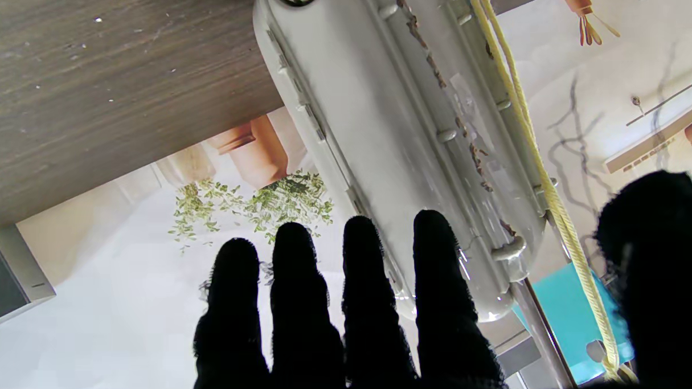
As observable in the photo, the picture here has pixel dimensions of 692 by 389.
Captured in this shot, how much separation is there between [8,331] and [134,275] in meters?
0.200

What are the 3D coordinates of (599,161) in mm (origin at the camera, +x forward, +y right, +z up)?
(602, 493, 64)

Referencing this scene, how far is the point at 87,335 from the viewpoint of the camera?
48.3 centimetres

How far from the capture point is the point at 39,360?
1.539 ft

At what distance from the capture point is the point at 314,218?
0.541 m

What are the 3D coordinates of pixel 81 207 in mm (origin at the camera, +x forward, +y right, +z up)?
(489, -422, -21)

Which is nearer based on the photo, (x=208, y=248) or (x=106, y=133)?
(x=106, y=133)

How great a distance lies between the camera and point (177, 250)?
51.1 centimetres

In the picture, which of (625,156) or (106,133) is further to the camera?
(625,156)

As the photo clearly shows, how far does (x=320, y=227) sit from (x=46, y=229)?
1.409 feet

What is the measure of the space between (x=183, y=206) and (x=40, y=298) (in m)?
0.246

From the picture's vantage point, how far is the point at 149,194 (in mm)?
512

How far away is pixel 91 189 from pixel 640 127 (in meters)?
1.007

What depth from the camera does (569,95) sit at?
60.1cm

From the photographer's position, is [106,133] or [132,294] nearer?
[106,133]

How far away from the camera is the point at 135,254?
1.643 feet

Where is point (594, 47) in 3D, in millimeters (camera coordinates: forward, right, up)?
(608, 488, 289)

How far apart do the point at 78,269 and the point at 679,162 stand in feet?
3.697

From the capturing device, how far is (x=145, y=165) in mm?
504

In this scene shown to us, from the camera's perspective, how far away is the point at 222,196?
527mm

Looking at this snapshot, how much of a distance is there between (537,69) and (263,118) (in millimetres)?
527
